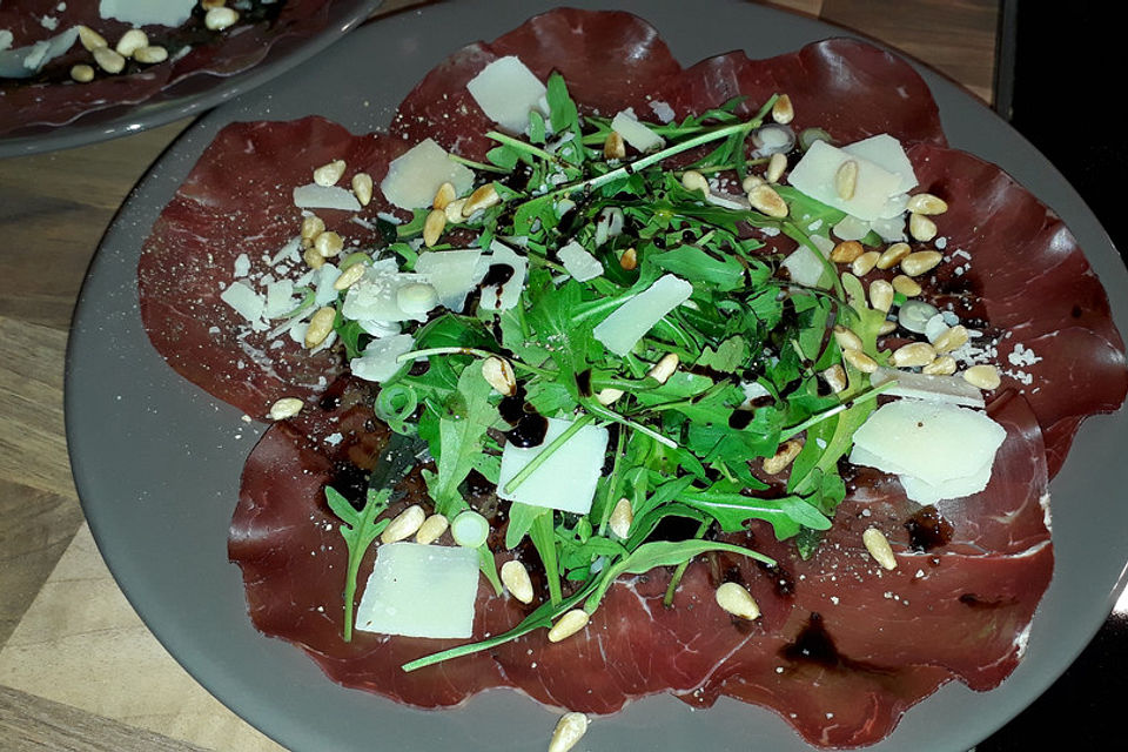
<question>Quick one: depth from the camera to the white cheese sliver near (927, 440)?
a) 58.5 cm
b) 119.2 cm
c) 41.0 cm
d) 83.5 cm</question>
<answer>c) 41.0 cm</answer>
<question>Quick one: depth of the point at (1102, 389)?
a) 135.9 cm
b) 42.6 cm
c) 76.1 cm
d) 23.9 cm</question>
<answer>b) 42.6 cm</answer>
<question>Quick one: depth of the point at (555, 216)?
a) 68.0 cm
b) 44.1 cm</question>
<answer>b) 44.1 cm</answer>
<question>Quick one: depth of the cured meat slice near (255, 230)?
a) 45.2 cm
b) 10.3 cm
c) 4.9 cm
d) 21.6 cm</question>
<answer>a) 45.2 cm</answer>
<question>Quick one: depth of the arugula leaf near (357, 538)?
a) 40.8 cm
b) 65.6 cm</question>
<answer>a) 40.8 cm</answer>
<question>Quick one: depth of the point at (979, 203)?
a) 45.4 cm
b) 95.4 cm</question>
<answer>a) 45.4 cm</answer>
